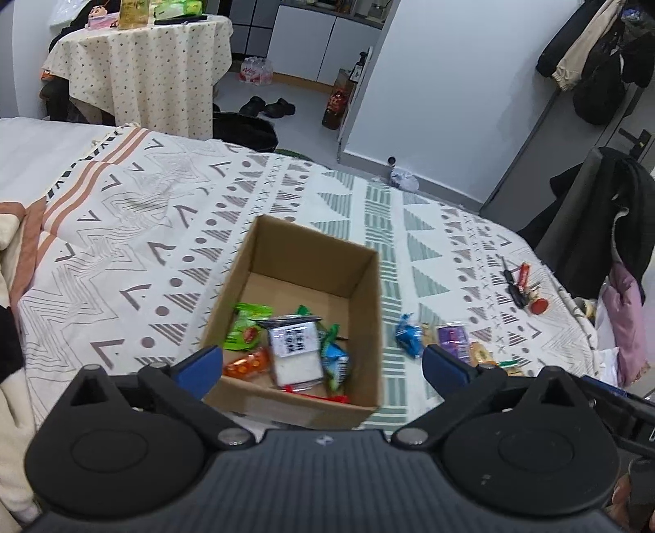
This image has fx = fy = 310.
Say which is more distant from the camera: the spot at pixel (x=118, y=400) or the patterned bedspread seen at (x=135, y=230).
the patterned bedspread seen at (x=135, y=230)
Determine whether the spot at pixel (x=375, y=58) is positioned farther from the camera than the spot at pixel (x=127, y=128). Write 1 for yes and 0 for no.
1
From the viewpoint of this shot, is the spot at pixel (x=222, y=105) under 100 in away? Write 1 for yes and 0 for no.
1
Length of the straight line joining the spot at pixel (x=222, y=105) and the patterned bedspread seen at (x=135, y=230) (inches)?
about 70.8 in
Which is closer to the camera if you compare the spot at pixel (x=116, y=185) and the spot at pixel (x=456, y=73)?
the spot at pixel (x=116, y=185)
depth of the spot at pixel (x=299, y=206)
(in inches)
about 21.9 in
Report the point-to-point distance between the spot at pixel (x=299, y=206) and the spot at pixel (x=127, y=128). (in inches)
about 19.7 in
